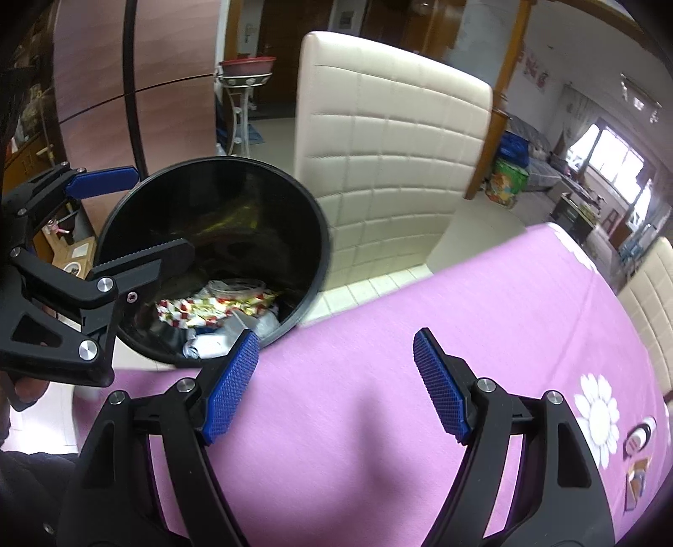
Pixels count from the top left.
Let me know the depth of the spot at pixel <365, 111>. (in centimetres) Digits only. 31.7
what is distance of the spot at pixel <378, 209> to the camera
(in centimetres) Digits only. 46.5
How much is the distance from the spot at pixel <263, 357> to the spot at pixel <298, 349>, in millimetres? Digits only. 25
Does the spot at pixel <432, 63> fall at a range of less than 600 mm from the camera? Yes.
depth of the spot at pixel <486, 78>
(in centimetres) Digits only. 192.6
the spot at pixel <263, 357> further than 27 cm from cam No.
